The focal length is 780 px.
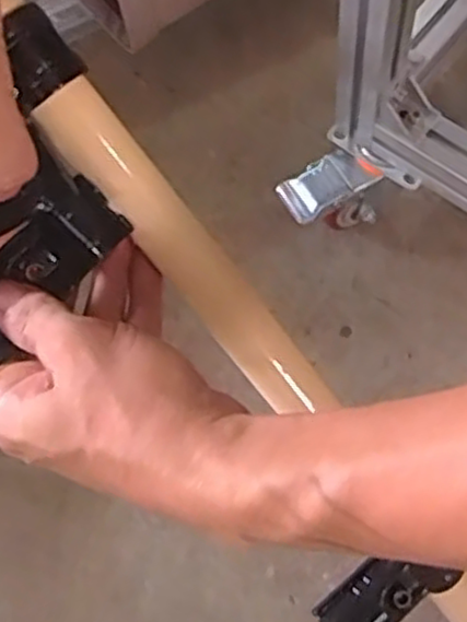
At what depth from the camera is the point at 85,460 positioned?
264 millimetres

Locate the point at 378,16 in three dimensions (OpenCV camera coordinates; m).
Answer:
(0.099, -0.200, 0.520)

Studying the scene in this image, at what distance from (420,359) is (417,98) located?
0.23 m

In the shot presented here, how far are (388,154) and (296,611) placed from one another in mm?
391

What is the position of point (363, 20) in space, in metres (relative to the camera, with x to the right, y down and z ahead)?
(0.090, -0.202, 0.531)

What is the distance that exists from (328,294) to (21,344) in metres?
0.45

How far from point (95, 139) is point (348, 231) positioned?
44.8cm

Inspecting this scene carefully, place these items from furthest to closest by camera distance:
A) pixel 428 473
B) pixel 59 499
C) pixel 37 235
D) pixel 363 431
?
pixel 59 499
pixel 37 235
pixel 363 431
pixel 428 473

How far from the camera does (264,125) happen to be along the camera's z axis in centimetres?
79.8

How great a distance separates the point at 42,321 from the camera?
29.6cm

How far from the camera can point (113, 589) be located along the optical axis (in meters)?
0.66

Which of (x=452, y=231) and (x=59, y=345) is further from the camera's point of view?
(x=452, y=231)

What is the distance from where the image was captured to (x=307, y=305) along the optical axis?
0.72 meters

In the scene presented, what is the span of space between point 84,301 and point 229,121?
19.85 inches

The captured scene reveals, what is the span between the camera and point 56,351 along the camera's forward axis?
27.8cm

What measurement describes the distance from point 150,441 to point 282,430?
43 mm

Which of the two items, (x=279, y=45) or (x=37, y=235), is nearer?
(x=37, y=235)

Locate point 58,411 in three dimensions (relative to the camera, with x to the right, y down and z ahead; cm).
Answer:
(-5.9, 3.4, 26.8)

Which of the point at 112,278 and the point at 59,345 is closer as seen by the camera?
the point at 59,345

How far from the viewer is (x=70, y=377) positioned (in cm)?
26.8

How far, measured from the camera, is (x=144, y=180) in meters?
0.33

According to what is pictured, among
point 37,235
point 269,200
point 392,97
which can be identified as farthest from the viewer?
point 269,200

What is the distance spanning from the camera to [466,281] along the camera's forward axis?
2.360 ft
